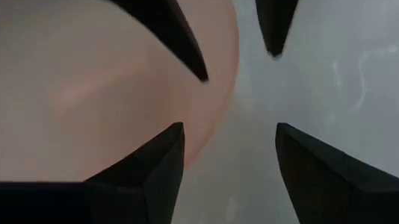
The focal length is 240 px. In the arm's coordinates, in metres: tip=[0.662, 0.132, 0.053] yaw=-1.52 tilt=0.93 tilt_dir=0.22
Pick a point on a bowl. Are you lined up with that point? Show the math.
Bowl: pixel (63, 90)
Spot straight below the gripper: (241, 163)
Offset right in the picture: about -0.151 m
Offset up in the picture: about 0.071 m
Picture right, in the arm's axes = (cos(yaw), sin(yaw)) = (cos(-1.52), sin(-1.52)) = (0.051, -0.999)
Picture up, in the arm's axes = (-sin(yaw), cos(yaw)) = (0.999, 0.051)
Move = offset right * picture right + offset up * picture up = -0.151 * (0.051, -0.999) + 0.071 * (0.999, 0.051) = (0.063, 0.154) m
Target = tip + move = (0.662, 0.132) + (0.063, 0.154) = (0.725, 0.286) m
Length of the move = sqrt(0.063^2 + 0.154^2) = 0.166 m
Lined up (within 0.02 m)? 0.166 >= 0.02, so no
